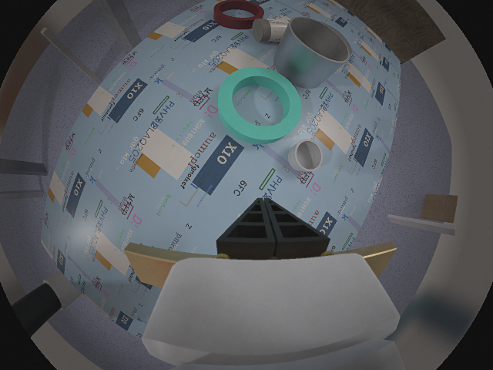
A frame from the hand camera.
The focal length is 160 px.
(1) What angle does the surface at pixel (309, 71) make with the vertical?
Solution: 1°
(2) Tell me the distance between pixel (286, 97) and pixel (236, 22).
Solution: 18 cm
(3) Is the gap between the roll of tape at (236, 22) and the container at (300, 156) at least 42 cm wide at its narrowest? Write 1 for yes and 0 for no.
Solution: 0
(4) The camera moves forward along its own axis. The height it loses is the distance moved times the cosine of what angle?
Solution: 8°
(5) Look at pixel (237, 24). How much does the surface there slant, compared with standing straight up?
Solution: 1°
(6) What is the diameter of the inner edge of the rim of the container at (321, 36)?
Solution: 9 cm
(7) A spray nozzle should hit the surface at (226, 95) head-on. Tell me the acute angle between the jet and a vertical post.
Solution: 0°
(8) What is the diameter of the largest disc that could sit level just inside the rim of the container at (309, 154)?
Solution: 4 cm
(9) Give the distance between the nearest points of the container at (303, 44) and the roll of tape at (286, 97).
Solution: 2 cm
